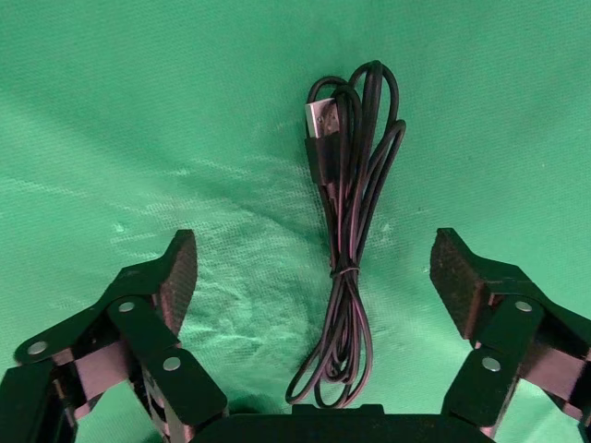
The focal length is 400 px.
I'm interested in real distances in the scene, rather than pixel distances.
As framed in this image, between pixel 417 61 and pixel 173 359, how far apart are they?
0.127 m

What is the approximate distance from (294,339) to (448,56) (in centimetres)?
12.6

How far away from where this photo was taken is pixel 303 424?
0.068 m

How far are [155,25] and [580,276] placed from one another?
0.203 m

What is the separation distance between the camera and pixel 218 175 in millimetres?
147

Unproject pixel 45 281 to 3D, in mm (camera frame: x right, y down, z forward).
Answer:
(-94, 23, 150)

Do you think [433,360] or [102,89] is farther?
[433,360]

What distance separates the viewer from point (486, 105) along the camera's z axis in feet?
0.503

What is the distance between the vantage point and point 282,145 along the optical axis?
0.147 meters

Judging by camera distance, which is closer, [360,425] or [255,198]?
[360,425]

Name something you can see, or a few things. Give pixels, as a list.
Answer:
- thin black cable (349, 239)

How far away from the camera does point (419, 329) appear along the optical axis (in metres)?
0.179

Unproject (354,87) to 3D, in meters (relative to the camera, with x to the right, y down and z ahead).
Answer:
(0.020, -0.047, 0.141)

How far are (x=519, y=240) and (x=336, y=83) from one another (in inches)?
4.11

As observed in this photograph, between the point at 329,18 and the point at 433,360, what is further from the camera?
the point at 433,360

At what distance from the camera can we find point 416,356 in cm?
18.4

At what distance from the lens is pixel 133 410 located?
17.2cm

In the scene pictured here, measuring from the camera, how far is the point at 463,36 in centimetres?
14.5
